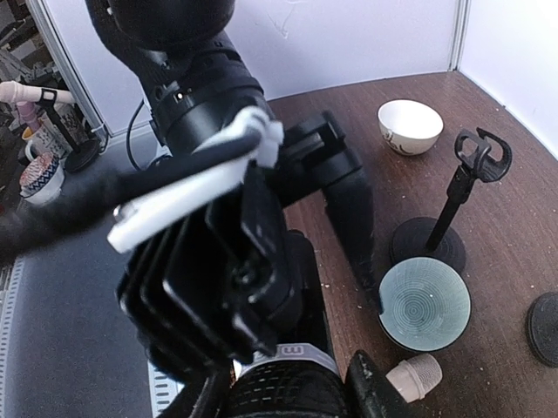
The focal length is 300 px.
**Question:** Give the depth of the spot at pixel x=418, y=407 relative to the camera. I need it in millimeters. A rough figure will do. Leave out the unit.
**Answer:** 257

**Question:** If I drew a straight line from the spot at pixel x=469, y=233 to the spot at pixel x=79, y=173, how long would it be? I need it in millimeters. A rough figure will do. Leave out the unit.
**Answer:** 815

**Question:** What distance separates the spot at pixel x=506, y=165 from the spot at pixel x=438, y=284? I need it in millimeters. A rough figure will do. Leave out the unit.
**Answer:** 164

**Question:** In this photo, does the spot at pixel x=506, y=165 lie less than 110 mm from the point the shot was taken from?
**Answer:** Nope

**Question:** How far is the spot at pixel x=64, y=70 from the spot at pixel x=179, y=138? I need it in millimeters. A rough figure will do. Leave out the unit.
**Answer:** 654

